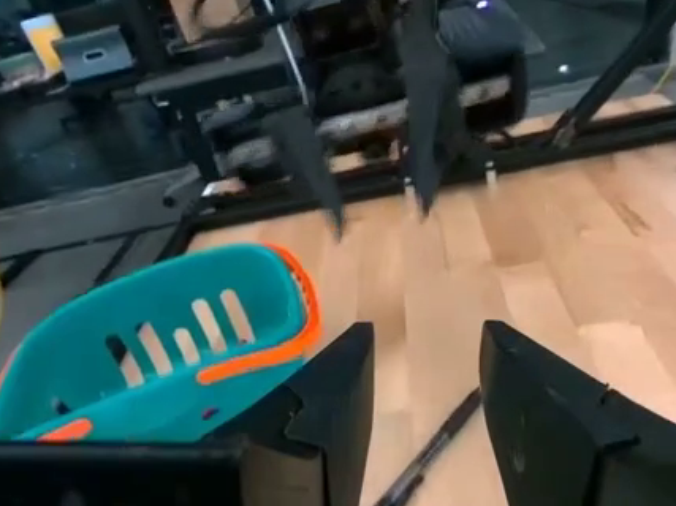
Ranking the surface at x=16, y=334 and the surface at x=168, y=211 by distance from the camera, which comes out farther?
Answer: surface at x=168, y=211
Ranking the surface at x=41, y=176 and the surface at x=102, y=272 by distance from the camera, which comes out farther?
Answer: surface at x=41, y=176
Ranking the surface at x=233, y=332 and the surface at x=184, y=193 by distance from the camera, which comes out farther?
Answer: surface at x=184, y=193
Estimate the distance between the camera and the surface at x=189, y=207. I need it in meters. Leave out the unit.
Answer: 0.77
